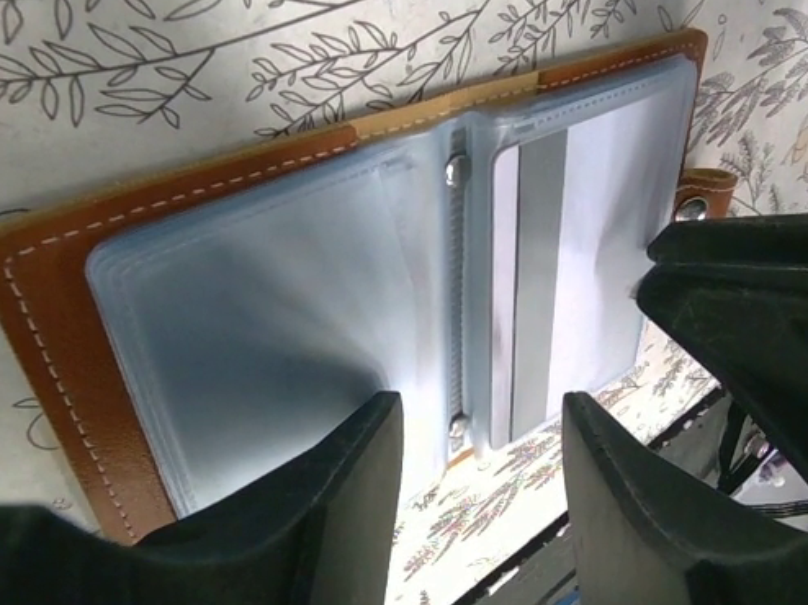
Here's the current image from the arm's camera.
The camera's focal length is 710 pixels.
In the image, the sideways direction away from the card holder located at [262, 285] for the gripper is right.
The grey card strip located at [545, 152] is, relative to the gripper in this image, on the right.
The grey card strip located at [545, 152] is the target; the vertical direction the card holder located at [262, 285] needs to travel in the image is up.
